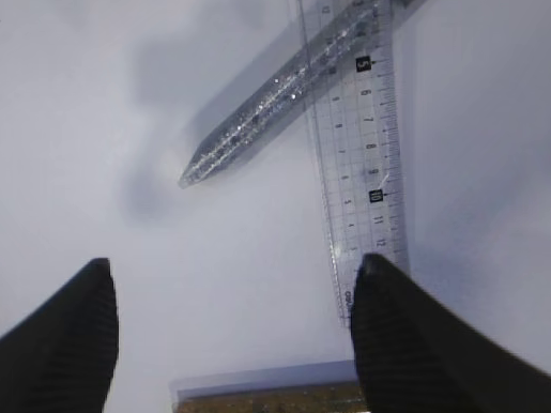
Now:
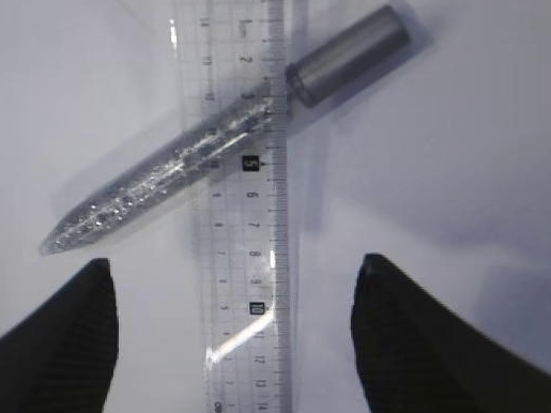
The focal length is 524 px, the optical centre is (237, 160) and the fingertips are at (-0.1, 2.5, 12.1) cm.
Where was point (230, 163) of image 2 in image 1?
[345, 67]
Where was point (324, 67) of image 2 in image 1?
out of view
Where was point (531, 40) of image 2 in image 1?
out of view
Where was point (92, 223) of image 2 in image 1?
[225, 148]
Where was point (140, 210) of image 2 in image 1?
[268, 127]
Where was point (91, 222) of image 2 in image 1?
[224, 147]
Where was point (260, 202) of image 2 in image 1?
[373, 98]
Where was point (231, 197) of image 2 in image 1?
[348, 98]
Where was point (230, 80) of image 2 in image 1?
out of view
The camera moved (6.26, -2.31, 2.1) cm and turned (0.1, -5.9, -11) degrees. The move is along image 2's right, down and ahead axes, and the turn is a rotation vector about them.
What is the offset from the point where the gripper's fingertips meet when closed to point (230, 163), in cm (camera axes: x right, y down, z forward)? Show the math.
In image 1: (345, 67)
Lens distortion: small
Corrected for the turn = (345, 67) rotated by (-0.1, 5.9, 11) degrees = (419, 93)
Disparity in x = 419 - 230 = 189 px
Pixels from centre = 419 - 237 = 182 px
Depth = (focal length * move right - pixels from centre * move ahead) / disparity = (524 * 6.26 - 182 * 2.1) / 189 = (3280.24 - 382.2) / 189 = 2898.04 / 189 = 15.3 cm
Right of the camera = (x - centre x) * depth / focal length = (230 - 237) * 15.3 / 524 = -0.2 cm
Down from the camera = (y - centre y) * depth / focal length = (163 - 160) * 15.3 / 524 = 0.1 cm
Offset = (right, down, depth) - fingertips = (-0.2, 0.1, 15.3) - (-0.1, 2.5, 12.1) = (-0.1, -2.4, 3.2) cm
If I closed now, would that point be between the fingertips? no
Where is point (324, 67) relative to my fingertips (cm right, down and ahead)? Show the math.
In image 1: out of view, so can't triangulate
Depth by eye: about 14.3 cm
Right of the camera = (x - centre x) * depth / focal length = (324 - 237) * 14.3 / 524 = 2.4 cm
Down from the camera = (y - centre y) * depth / focal length = (67 - 160) * 14.3 / 524 = -2.5 cm
Offset = (right, down, depth) - fingertips = (2.4, -2.5, 14.3) - (-0.1, 2.5, 12.1) = (2.5, -5.0, 2.2) cm
If I closed now, would that point be between the fingertips? no
